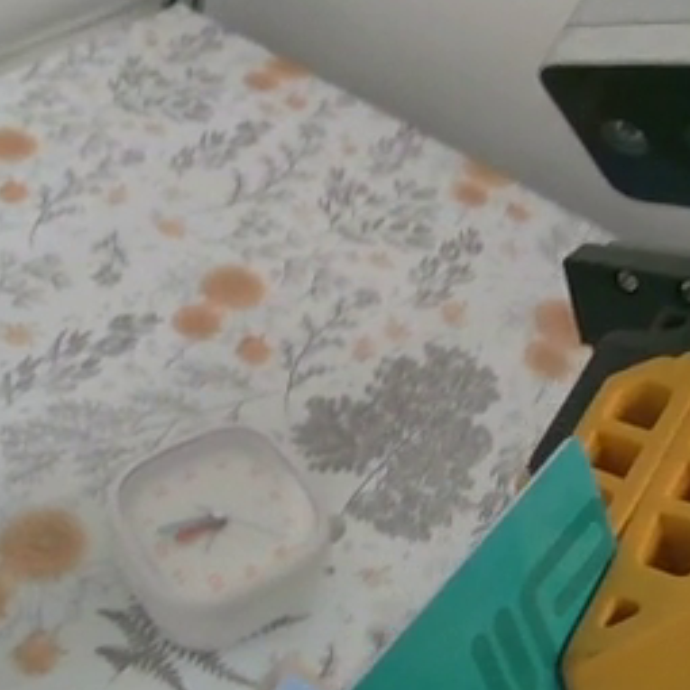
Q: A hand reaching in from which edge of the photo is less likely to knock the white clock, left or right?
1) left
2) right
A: 2
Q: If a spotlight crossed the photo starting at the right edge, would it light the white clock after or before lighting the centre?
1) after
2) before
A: 1
